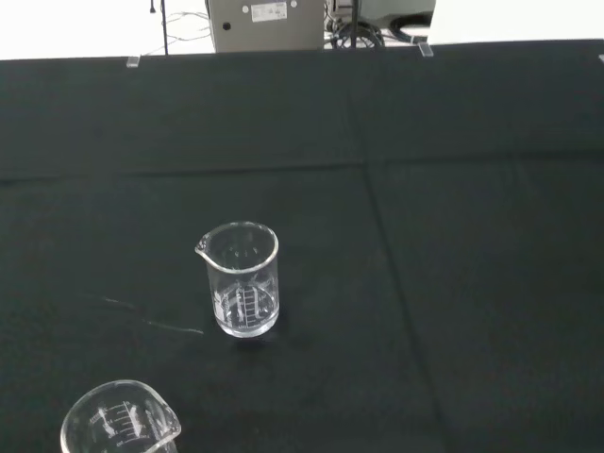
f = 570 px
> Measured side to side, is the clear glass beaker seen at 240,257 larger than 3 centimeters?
yes
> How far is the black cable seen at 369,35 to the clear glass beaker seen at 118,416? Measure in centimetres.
242.8 centimeters
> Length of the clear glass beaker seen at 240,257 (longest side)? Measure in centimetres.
11.1 centimeters
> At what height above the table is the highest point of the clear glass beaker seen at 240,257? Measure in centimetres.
9.6 centimeters
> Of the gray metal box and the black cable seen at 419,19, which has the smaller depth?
the gray metal box
